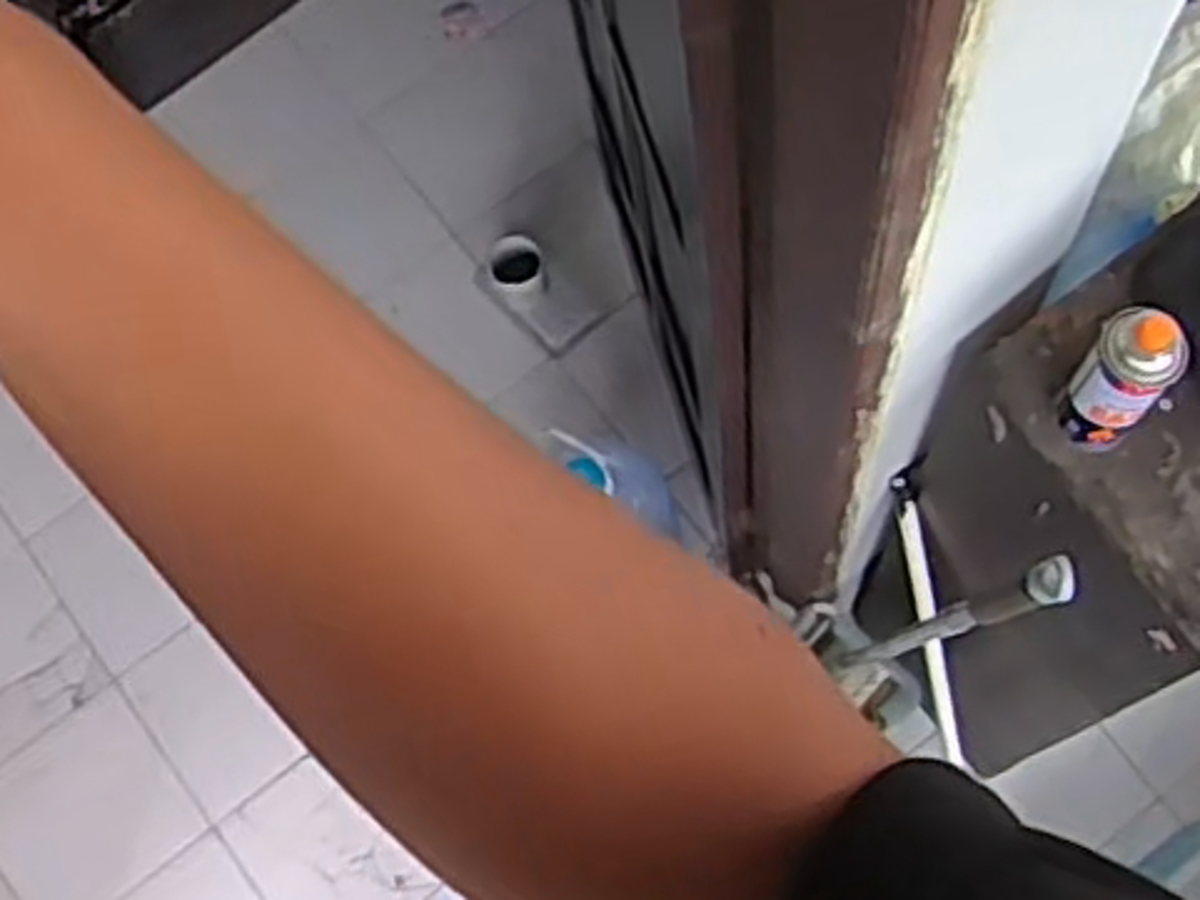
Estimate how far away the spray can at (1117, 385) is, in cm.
116.3
